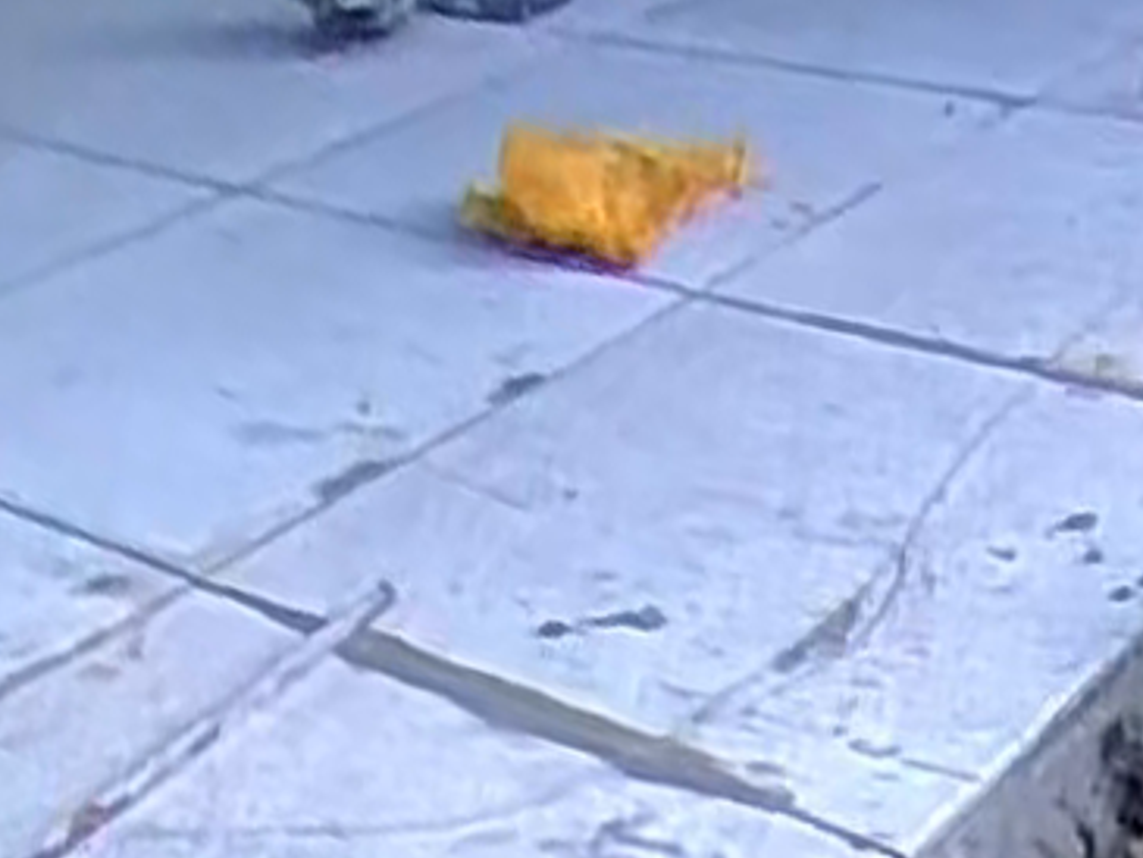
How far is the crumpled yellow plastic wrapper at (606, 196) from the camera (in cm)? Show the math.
Opposite edges: (476, 183), (726, 200)
Actual span ≈ 15.7 cm
Span in the image = sqrt((726 - 476)^2 + (200 - 183)^2) = 251 px
Focal length ≈ 2210 px
Depth = focal length * actual span / span in the image = 2210 * 15.7 / 251 = 138.2 cm
